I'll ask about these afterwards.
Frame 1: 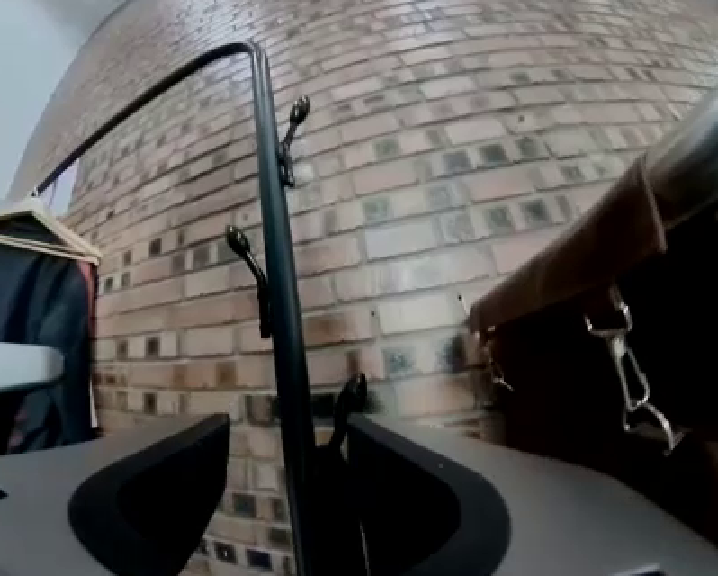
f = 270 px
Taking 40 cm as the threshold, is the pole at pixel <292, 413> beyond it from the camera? No.
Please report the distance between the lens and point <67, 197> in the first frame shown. Around 66.1 cm.
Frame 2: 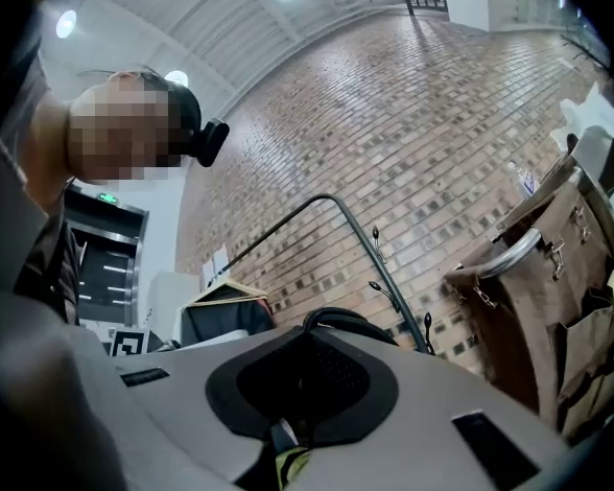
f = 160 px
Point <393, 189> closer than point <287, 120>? Yes.
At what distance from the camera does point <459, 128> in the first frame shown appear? Around 47.5 cm.
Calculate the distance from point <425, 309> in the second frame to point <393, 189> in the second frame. Around 53.9 cm.
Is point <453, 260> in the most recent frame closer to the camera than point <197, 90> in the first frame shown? Yes.
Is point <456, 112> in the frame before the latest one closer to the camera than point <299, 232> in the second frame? Yes.
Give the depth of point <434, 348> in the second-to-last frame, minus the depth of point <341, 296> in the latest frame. -28.7 cm.
